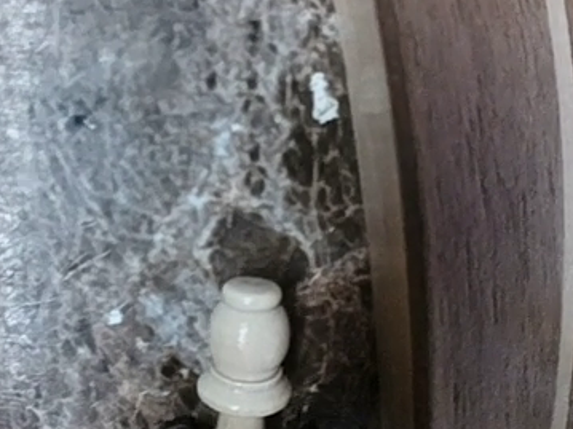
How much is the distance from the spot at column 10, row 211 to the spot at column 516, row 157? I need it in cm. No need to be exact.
8 centimetres.

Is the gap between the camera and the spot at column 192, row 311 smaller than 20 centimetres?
Yes.

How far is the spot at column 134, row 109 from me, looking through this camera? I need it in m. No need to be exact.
0.08 metres.

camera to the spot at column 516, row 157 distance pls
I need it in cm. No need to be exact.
7 centimetres.

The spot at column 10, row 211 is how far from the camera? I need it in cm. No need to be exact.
8 centimetres.

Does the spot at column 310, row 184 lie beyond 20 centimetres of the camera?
No.

